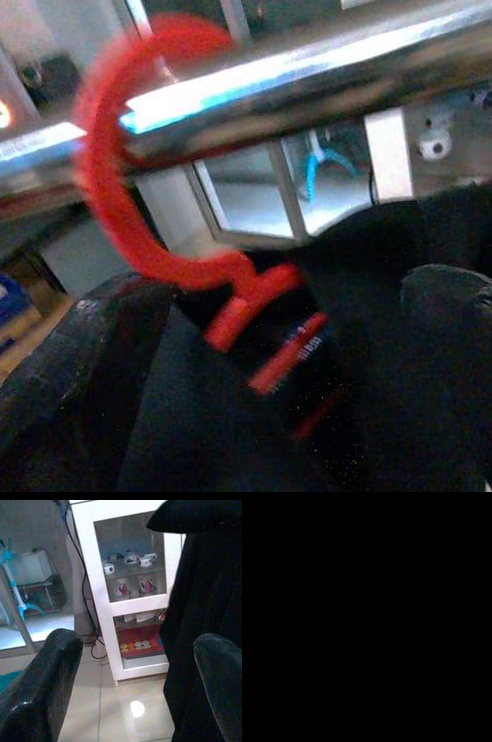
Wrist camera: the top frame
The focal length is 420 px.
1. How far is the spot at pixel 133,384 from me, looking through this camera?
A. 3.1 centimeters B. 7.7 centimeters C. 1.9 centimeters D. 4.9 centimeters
B.
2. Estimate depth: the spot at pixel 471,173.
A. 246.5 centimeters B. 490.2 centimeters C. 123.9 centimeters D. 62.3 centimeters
D.
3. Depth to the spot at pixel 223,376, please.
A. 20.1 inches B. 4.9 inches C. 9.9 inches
B.
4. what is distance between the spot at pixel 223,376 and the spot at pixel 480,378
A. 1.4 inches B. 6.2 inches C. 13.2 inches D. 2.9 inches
D.
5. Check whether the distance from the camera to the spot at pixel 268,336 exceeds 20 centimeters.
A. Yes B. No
B.
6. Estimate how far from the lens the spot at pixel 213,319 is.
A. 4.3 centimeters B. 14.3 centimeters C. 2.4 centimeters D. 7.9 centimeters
B.
